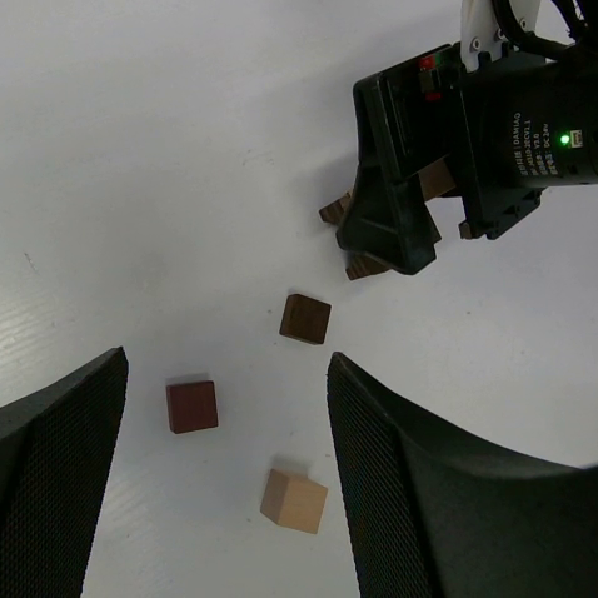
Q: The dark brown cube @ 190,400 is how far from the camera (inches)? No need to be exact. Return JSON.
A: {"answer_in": 12}
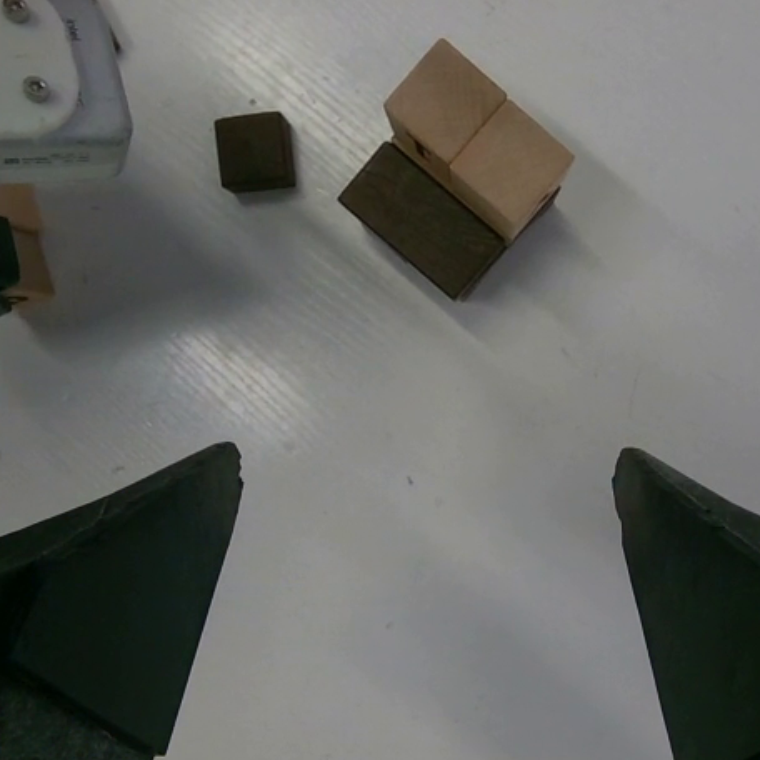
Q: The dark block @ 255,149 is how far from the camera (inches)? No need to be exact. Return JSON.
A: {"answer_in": 11}
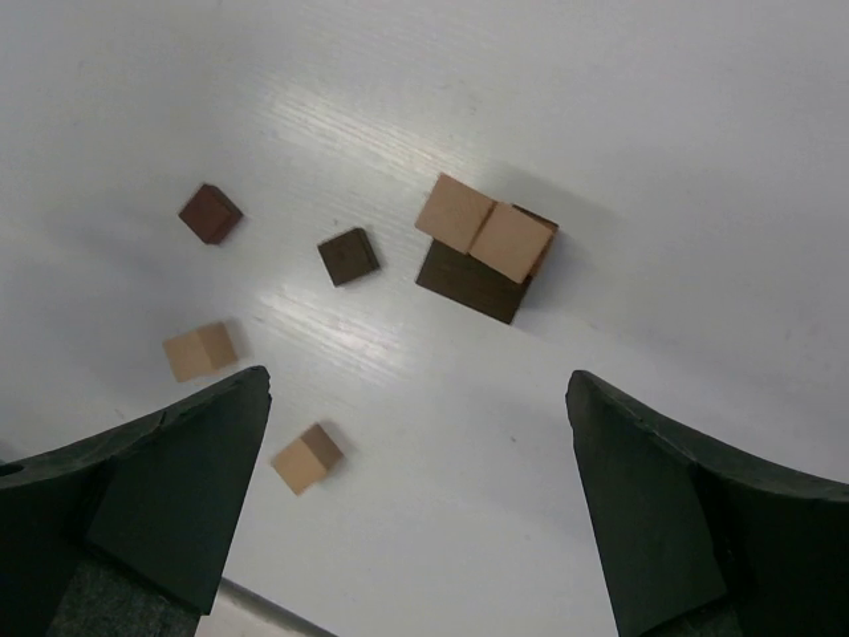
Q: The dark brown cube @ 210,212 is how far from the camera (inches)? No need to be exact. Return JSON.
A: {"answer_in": 13}
